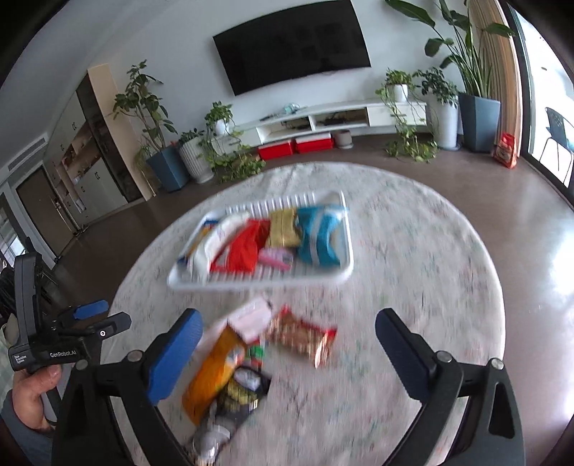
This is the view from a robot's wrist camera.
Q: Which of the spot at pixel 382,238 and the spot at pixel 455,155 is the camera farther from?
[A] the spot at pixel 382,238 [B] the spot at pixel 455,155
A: B
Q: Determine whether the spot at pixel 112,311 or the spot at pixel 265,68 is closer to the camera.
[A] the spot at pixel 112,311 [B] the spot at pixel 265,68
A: A
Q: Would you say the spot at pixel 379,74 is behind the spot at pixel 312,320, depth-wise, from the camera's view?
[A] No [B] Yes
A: B
